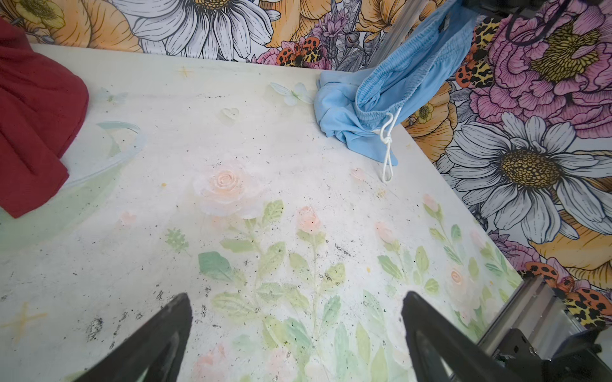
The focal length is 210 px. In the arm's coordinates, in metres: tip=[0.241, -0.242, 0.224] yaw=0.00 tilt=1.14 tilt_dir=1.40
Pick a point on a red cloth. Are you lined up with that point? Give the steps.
Red cloth: at (56, 117)
Where the gripper would land if lowered vertically: (236, 340)
Error right in the image ~ -0.284 m
Error up in the image ~ 0.234 m
Image right, in the arm's axes = (cos(yaw), sin(yaw)) = (cos(0.00), sin(0.00)) = (1.000, 0.000)
Image up, in the arm's axes = (-sin(yaw), cos(yaw)) = (0.000, 1.000)
Move = error right * image right + error up * image up = -0.284 * (1.000, 0.000) + 0.234 * (0.000, 1.000) = (-0.284, 0.234) m
New position = tip + move = (0.241, -0.242) + (-0.284, 0.234) = (-0.043, -0.008) m
Distance to move = sqrt((-0.284)**2 + 0.234**2) = 0.368 m
Lined up (within 0.02 m)? 0.368 >= 0.02, so no
